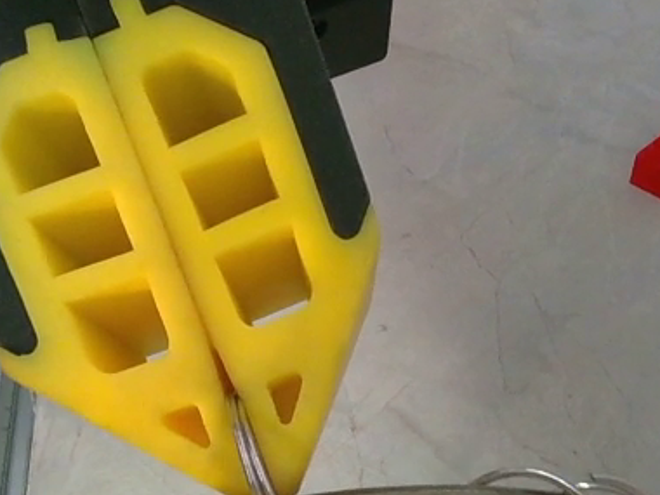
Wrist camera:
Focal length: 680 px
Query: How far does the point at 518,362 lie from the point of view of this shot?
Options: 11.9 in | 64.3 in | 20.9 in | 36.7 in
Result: 11.9 in
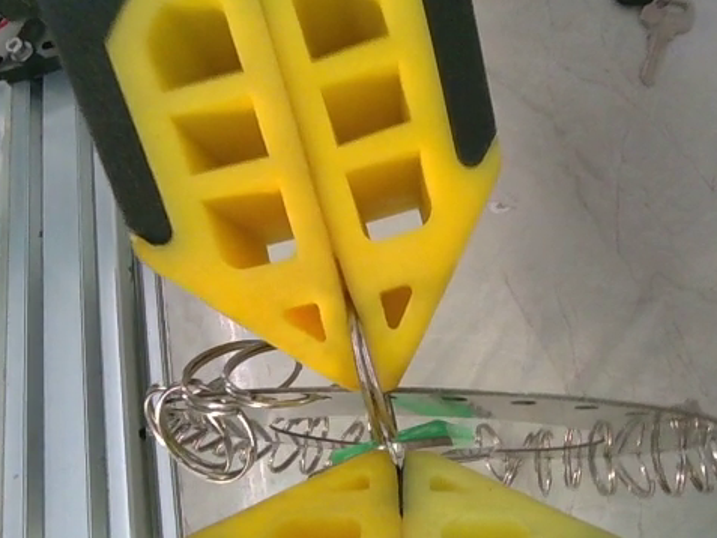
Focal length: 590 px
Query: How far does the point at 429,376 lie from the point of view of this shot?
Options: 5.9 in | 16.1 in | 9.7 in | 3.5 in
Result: 9.7 in
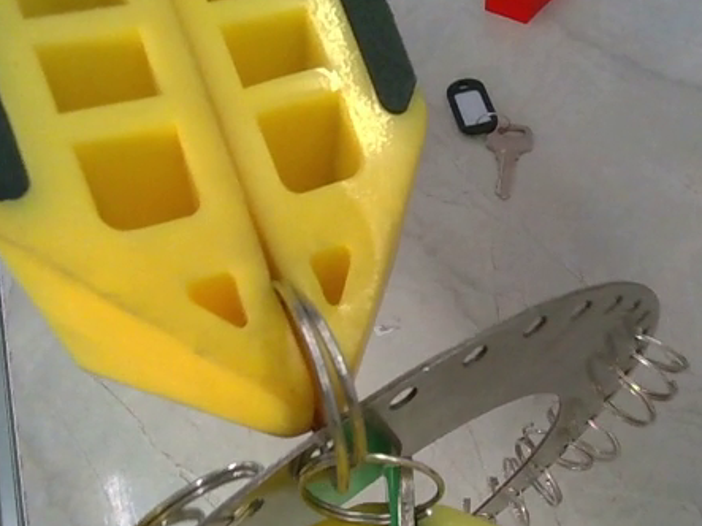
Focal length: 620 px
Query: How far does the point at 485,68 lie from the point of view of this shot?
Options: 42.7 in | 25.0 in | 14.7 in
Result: 14.7 in
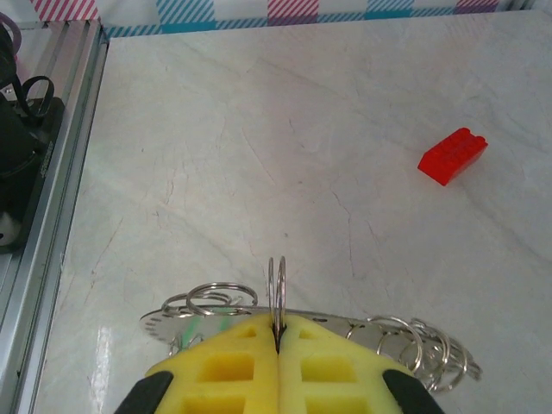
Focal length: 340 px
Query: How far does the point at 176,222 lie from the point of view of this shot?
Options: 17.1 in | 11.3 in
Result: 11.3 in
